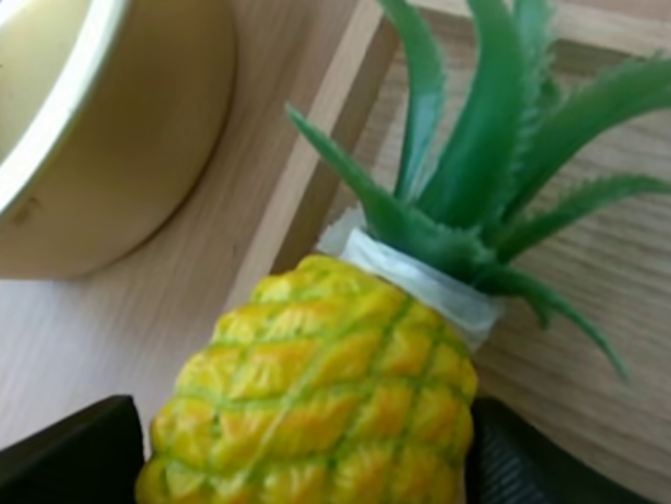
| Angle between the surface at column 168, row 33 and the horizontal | 79° |
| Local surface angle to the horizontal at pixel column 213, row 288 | 0° |
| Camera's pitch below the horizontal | 64° |
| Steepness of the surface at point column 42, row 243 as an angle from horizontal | 80° |
